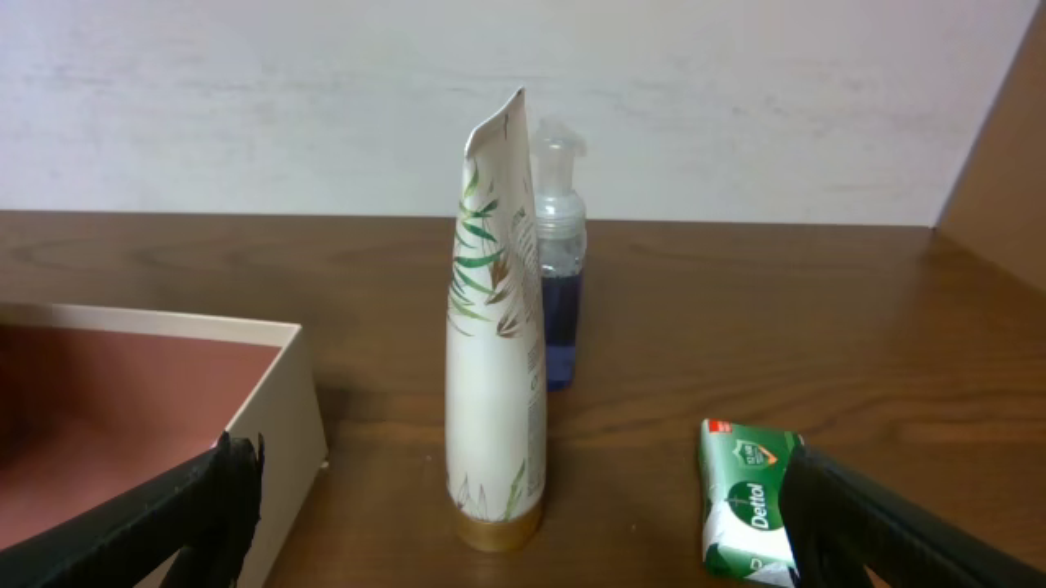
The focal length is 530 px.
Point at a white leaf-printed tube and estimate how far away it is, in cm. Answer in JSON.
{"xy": [496, 327], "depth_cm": 19.9}
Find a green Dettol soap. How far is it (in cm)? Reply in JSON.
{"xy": [742, 456], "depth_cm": 28.7}
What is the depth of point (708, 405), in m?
0.359
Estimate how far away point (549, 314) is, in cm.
33.5
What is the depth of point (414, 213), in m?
0.604
